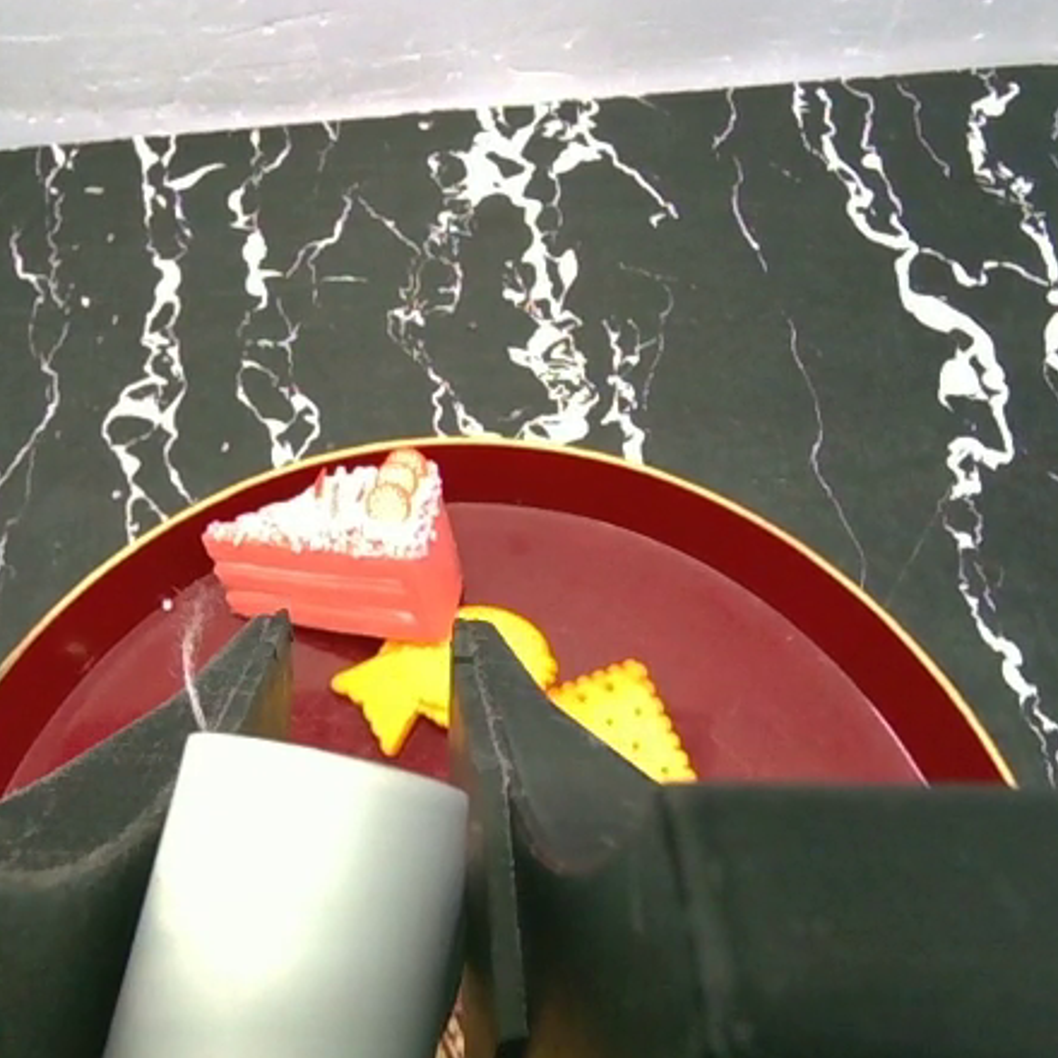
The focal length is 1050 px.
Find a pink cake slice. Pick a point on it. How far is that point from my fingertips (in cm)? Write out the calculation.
Where the fingertips would meet: pixel (367, 642), depth ≈ 14.9 cm
Pink cake slice: pixel (340, 556), depth ≈ 28.6 cm
Forward = object depth - fingertip depth = 28.6 - 14.9 = 13.7 cm
Right of the fingertips ≈ -1.5 cm
Down from the fingertips ≈ -0.7 cm
Straight-line distance = √(forward² + right² + down²) = √(13.7² + (-1.5)² + (-0.7)²) = 13.8 cm
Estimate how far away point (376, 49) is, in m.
0.402
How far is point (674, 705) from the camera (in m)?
0.303
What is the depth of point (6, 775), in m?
0.301
